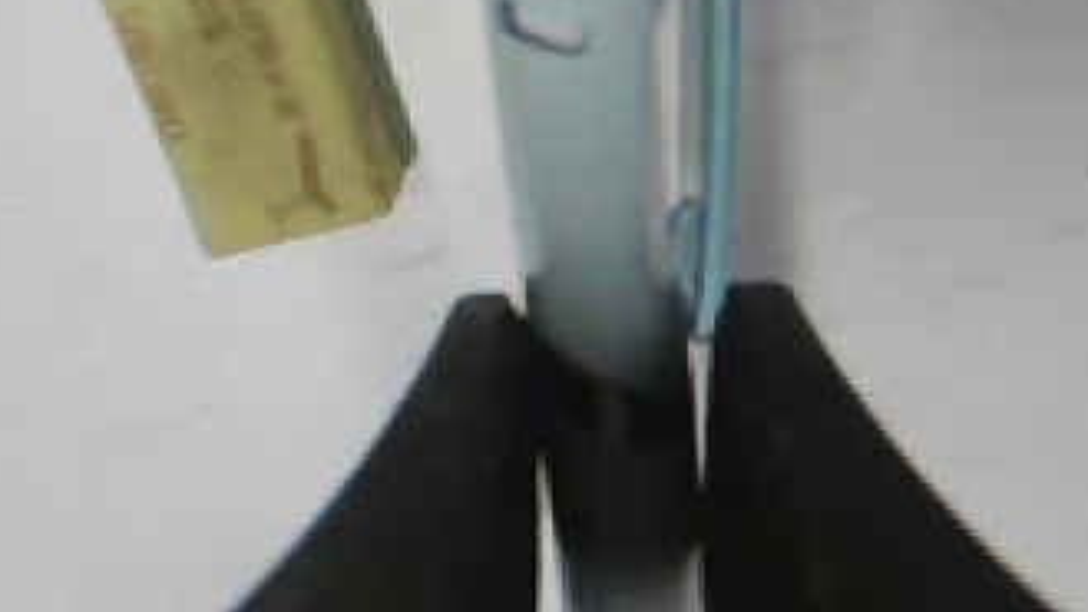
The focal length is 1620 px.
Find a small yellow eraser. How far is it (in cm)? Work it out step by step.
Location: (256, 84)
Endpoints: (152, 124), (382, 41)
Size in the image = √((382 - 152)² + (124 - 41)²) = 245 px
Actual size ≈ 2.6 cm
Depth = focal length · actual size / size in the image = 1620 · 2.6 / 245 = 17.2 cm
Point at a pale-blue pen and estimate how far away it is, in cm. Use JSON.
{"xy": [583, 11], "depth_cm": 9.9}
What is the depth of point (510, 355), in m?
0.106
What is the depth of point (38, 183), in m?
0.188
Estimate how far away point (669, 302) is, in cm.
11.5
